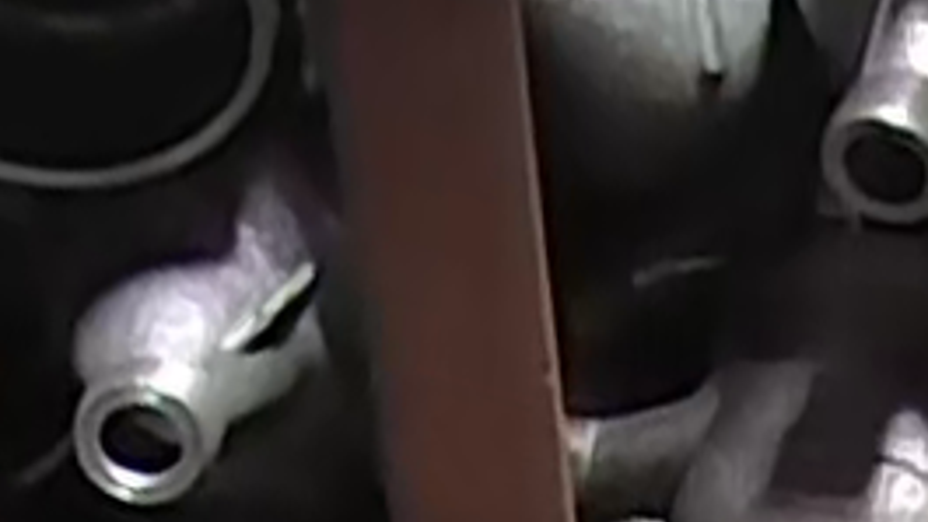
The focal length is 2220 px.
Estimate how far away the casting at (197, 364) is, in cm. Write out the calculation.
Endpoints: (76, 462), (305, 235)
Actual size ≈ 6.3 cm
Apparent size = sqrt((305 - 76)^2 + (462 - 235)^2) = 322 px
Depth = focal length * actual size / apparent size = 2220 * 6.3 / 322 = 43.4 cm
